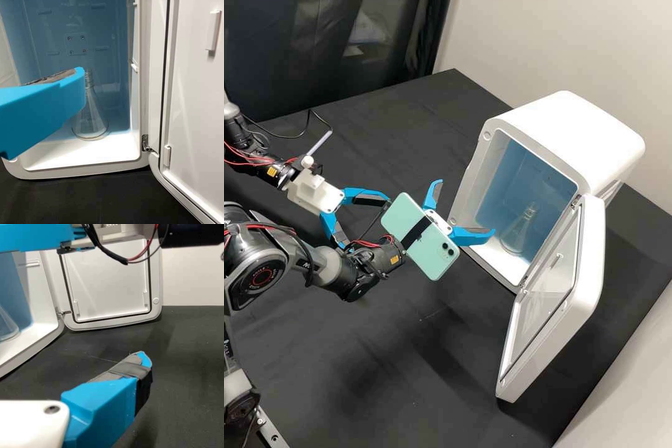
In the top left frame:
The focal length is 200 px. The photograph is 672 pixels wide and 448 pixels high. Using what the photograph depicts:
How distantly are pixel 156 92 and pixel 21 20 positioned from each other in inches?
12.26

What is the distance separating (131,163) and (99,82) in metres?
0.225

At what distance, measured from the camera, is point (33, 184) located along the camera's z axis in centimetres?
37.1

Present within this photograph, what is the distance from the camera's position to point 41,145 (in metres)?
0.421

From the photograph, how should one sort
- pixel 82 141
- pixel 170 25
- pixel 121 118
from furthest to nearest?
pixel 121 118, pixel 82 141, pixel 170 25

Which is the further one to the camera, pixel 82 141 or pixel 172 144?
pixel 82 141

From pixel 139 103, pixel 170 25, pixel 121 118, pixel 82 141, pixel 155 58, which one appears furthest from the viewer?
pixel 121 118

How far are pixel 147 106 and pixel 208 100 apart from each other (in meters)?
0.104

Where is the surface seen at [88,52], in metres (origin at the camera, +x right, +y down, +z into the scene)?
(-0.055, -0.138, 0.471)

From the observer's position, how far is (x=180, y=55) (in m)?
0.242

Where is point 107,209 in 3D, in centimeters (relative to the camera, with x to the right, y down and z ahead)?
(-0.8, 15.3, 31.9)

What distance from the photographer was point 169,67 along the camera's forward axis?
0.256 meters

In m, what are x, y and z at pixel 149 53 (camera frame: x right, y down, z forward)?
(0.052, -0.083, 0.288)

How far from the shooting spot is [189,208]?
0.298 metres

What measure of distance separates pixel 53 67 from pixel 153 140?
0.294 metres

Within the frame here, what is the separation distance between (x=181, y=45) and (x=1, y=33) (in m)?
0.270

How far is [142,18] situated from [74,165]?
263mm

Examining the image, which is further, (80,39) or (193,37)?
(80,39)

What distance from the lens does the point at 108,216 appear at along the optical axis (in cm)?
30.8

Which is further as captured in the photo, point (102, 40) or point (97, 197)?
point (102, 40)

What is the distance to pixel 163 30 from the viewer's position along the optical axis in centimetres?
25.0

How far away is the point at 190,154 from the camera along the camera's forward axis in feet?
0.889

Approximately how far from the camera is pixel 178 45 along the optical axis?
241 millimetres
